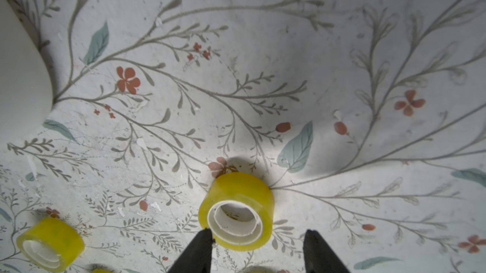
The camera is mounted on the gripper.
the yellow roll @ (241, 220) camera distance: 0.14 meters
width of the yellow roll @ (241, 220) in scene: 0.05 meters
